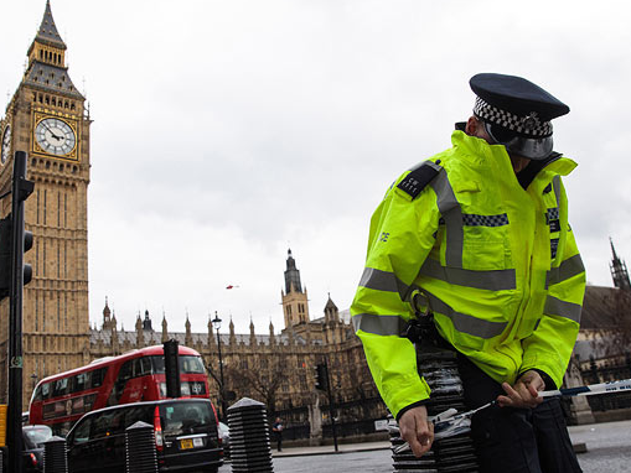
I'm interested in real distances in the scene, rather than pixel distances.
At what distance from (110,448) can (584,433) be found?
38.0 ft

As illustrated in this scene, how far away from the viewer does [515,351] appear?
81.9 inches

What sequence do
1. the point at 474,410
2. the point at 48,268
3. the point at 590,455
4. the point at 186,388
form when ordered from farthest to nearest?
the point at 48,268, the point at 186,388, the point at 590,455, the point at 474,410

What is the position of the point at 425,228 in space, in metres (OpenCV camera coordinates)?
(0.35, -0.03, 1.91)

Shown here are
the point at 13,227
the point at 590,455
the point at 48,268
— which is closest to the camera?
the point at 13,227

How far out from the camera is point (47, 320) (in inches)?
2439

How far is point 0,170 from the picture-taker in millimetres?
70053

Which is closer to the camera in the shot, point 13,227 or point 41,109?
point 13,227

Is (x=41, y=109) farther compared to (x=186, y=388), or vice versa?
(x=41, y=109)

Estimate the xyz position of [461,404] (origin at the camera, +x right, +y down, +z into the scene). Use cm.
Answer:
(46, 53, 188)

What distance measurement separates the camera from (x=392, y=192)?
2016 millimetres

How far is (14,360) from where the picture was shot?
16.6 ft

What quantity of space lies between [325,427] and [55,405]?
12.5m

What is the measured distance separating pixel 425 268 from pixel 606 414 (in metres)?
22.7

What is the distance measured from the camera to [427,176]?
198 centimetres

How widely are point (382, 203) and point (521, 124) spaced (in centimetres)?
55

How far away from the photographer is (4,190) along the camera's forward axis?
68.9 meters

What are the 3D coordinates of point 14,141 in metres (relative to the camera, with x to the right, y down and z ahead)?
(-31.80, -10.01, 62.94)

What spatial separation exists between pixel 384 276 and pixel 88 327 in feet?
225

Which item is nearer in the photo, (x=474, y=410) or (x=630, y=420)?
(x=474, y=410)

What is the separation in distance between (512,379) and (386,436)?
23.3 metres

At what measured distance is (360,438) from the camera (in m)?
24.1

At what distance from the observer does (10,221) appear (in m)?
5.46
